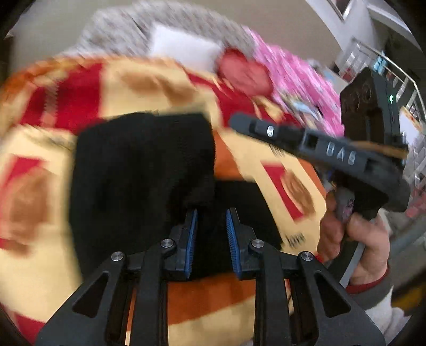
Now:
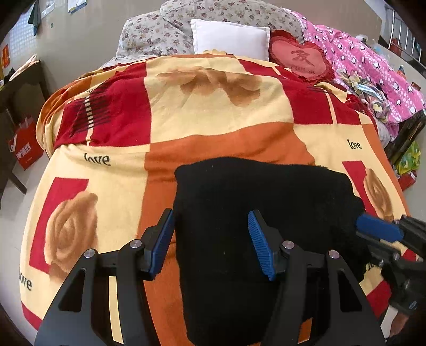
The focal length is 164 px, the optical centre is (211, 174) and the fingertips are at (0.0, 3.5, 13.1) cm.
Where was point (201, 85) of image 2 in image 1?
[147, 88]
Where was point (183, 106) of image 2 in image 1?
[129, 103]
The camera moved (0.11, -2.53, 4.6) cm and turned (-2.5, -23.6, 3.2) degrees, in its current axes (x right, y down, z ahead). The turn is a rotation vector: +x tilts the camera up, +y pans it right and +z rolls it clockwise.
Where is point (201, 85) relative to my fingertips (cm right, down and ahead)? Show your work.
Match in image 1: (147, 88)
Lens distortion: too large to triangulate
Estimated depth ~ 25.1 cm
Right of the camera ~ -1.7 cm
Down from the camera ~ -15.2 cm
From the fingertips = (right, down, depth) - fingertips = (-1.7, -15.2, 25.1) - (0.0, 3.5, 13.1) = (-1.7, -18.7, 12.0) cm
Between the fingers? no
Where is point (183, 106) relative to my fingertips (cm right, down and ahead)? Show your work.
Match in image 1: (129, 103)
Lens distortion: too large to triangulate
Estimated depth ~ 25.6 cm
Right of the camera ~ -4.7 cm
Down from the camera ~ -11.3 cm
From the fingertips = (right, down, depth) - fingertips = (-4.7, -11.3, 25.6) - (0.0, 3.5, 13.1) = (-4.7, -14.8, 12.5) cm
Between the fingers? no
